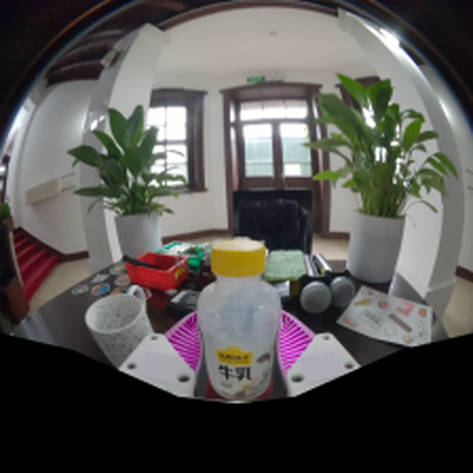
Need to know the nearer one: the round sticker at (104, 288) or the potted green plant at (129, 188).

round sticker

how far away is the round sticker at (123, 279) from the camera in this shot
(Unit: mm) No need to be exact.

420

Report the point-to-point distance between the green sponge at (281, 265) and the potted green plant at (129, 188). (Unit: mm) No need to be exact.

481

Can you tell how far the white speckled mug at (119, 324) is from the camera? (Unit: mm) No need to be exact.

217

